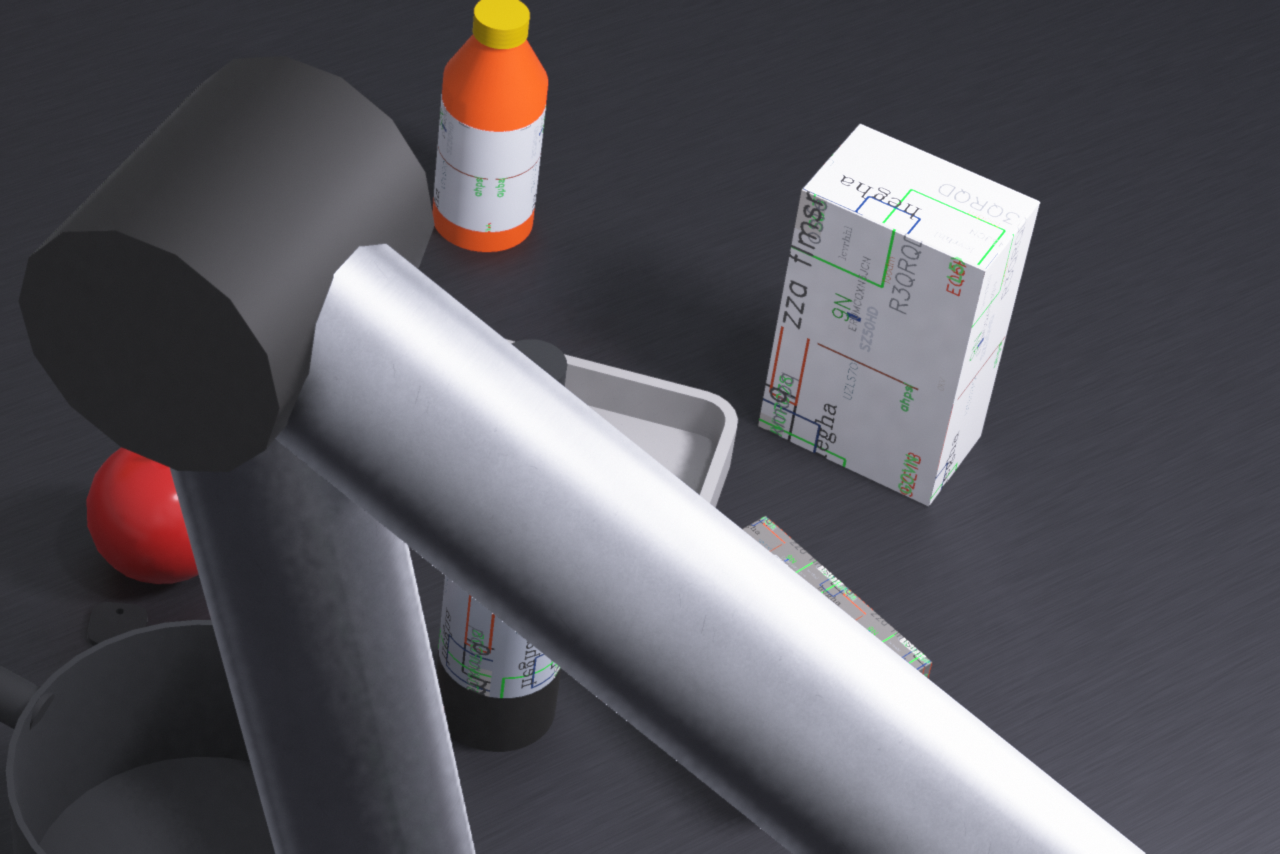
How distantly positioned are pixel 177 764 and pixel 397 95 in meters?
0.53

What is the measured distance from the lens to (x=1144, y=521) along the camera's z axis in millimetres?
1697

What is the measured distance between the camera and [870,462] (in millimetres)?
1689

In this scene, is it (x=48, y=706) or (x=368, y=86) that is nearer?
(x=48, y=706)

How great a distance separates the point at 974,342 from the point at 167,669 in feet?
1.46

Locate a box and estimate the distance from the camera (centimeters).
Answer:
[895,312], 161.7 centimeters

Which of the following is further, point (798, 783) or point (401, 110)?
point (401, 110)

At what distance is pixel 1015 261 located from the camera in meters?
1.62

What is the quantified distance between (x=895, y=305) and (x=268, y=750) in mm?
666

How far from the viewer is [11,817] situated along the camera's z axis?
53.98 inches

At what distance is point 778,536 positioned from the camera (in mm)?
1557

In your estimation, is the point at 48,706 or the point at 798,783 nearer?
the point at 798,783

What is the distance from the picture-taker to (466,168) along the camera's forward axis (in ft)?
5.76

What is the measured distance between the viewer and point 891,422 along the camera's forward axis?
166.4cm

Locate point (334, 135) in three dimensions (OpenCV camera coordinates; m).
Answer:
(-0.088, -0.084, 0.919)

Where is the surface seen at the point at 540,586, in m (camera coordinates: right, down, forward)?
(-0.028, 0.045, 0.905)

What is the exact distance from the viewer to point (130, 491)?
154.7 cm

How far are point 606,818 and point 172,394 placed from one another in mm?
649
